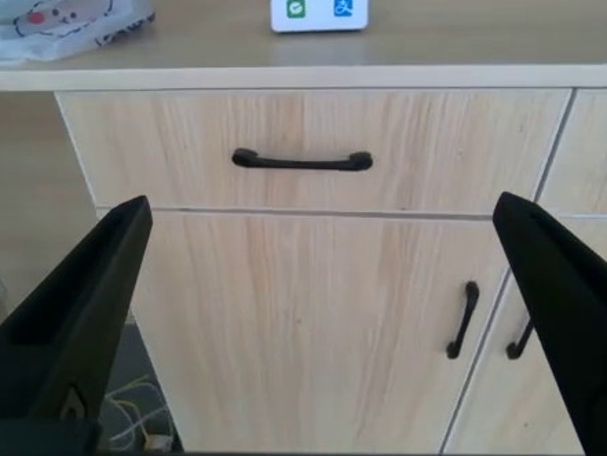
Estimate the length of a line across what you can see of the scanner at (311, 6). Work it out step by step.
Physical size ≈ 8.9 cm
Opposite edges: (270, 6), (369, 6)
Size in pixels = 369 - 270 = 99 px
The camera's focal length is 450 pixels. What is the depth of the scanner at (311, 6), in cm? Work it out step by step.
Depth = focal length · physical size / size in pixels = 450 · 8.9 / 99 = 40.5 cm
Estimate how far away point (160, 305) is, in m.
0.54
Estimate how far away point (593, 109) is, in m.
0.34
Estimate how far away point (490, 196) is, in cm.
40.0
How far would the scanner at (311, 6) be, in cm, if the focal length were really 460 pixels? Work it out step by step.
Depth = focal length · physical size / size in pixels = 460 · 8.9 / 99 = 41.4 cm
